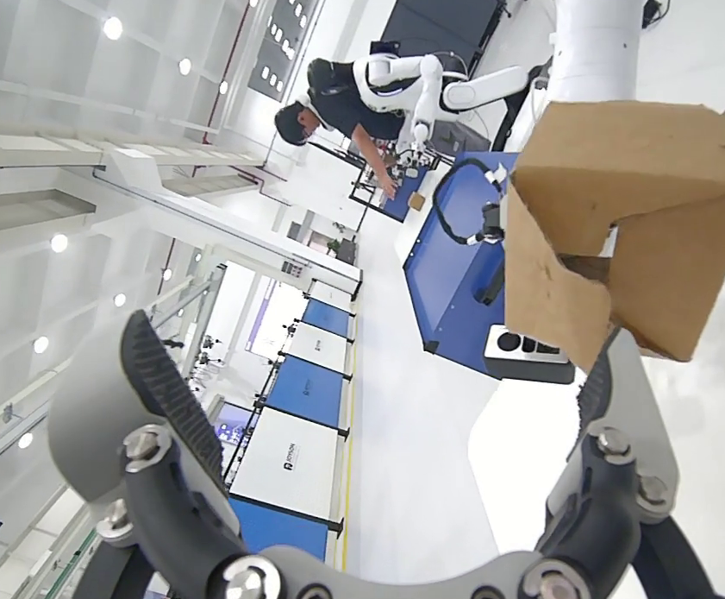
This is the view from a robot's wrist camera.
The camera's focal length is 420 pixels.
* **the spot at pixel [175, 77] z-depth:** 8.62 metres.
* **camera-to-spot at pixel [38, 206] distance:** 7.06 metres.
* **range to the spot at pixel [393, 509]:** 2.71 metres.
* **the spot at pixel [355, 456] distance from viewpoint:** 4.15 metres.
